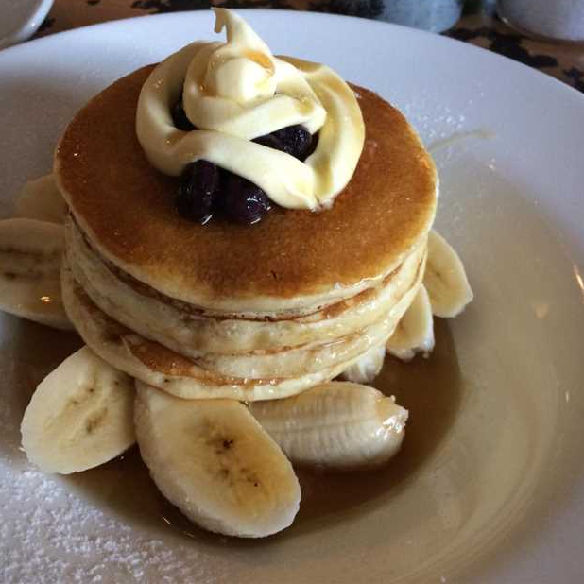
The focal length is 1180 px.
Input: how far is the blueberry at <198, 191> from the stack of pancake at <238, 270> in real life
Roughly is fine.
Output: 1 inch
Input: Width across the stack of pancake at <238, 270>, please. Roughly is fine.
Output: 4 inches
Input: Please, the length of the pancake at <238, 249>? Roughly is fine.
Output: 4 inches
Input: What's the overall length of the banana slice at <214, 464>? Roughly is fine.
Output: 2 inches
Input: At what distance from the camera does the pancake at <238, 249> appear? Roughly is fine.
Output: 13 inches
Input: Let me know whether the banana slice at <214, 464> exceeds 0.9 inches in width.
Output: yes
